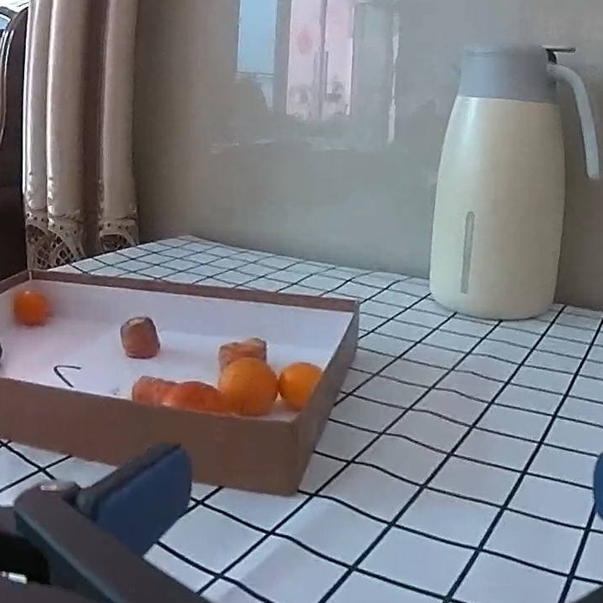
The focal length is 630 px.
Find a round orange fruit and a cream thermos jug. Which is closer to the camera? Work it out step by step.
Round orange fruit: pixel (31, 305), depth ~ 50.7 cm
Cream thermos jug: pixel (500, 173), depth ~ 57.5 cm
Depths: 50.7 < 57.5
Closer: round orange fruit
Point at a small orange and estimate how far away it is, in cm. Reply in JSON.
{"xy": [249, 385], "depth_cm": 38.6}
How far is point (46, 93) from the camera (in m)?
0.798
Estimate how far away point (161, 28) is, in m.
0.860
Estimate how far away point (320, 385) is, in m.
0.365
